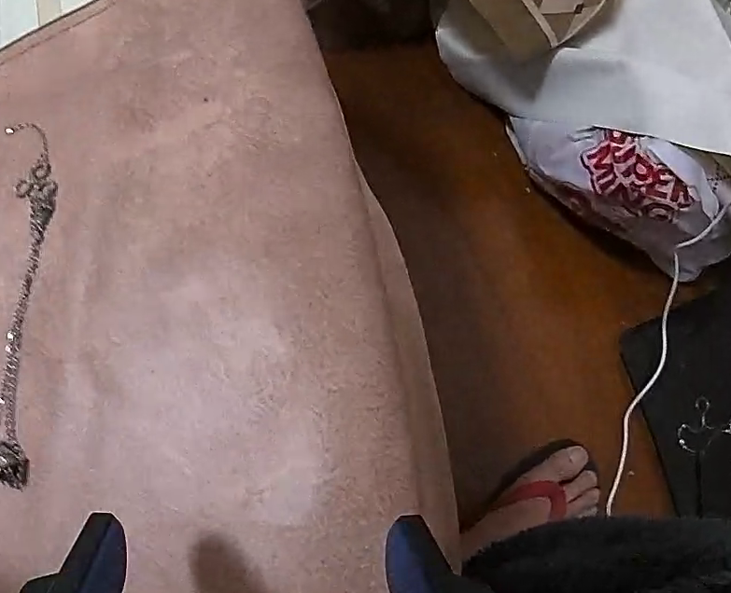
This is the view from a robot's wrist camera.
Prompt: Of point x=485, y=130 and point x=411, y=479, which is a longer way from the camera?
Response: point x=485, y=130

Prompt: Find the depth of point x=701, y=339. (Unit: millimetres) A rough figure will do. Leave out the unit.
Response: 582

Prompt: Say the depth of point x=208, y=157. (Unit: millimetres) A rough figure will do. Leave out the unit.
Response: 178

